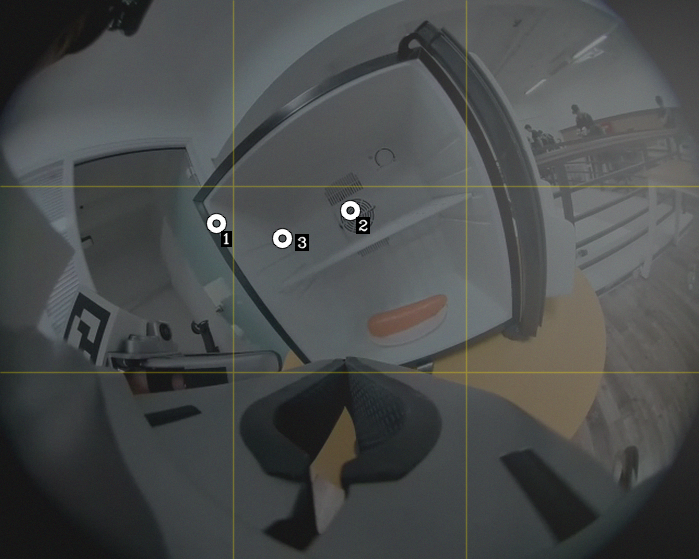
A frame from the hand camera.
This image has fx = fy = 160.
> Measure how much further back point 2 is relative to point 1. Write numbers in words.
sixteen centimetres
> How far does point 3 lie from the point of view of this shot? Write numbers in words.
thirty-eight centimetres
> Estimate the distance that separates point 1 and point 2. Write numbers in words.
twenty-nine centimetres
